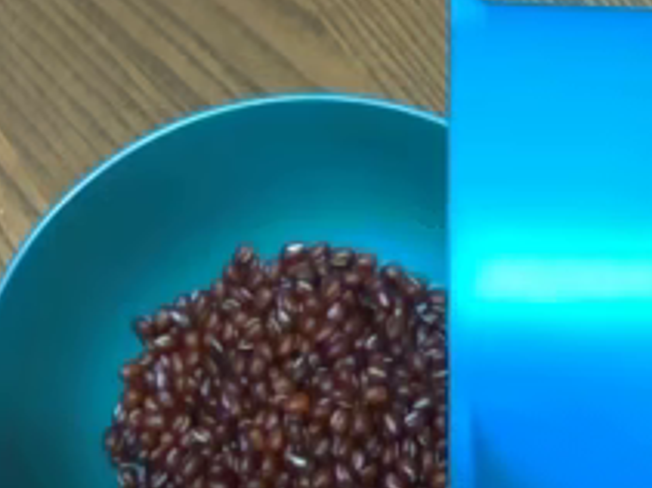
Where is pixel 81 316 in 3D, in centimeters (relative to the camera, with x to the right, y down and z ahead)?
(-6.5, 2.1, 29.0)

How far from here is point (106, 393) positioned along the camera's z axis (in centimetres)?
30.3

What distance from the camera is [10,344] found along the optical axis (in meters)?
0.264

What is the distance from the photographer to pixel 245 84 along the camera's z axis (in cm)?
38.7

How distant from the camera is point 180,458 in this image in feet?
0.958

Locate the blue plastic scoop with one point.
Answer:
(647,301)

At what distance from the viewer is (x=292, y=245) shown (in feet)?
1.040

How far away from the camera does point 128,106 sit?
1.260 ft

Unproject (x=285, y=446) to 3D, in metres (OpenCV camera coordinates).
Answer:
(-0.011, 0.057, 0.285)

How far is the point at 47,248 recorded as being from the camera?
0.266 metres

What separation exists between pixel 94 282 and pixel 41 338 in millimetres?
22

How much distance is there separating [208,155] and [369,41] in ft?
0.433

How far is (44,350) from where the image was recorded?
10.98 inches
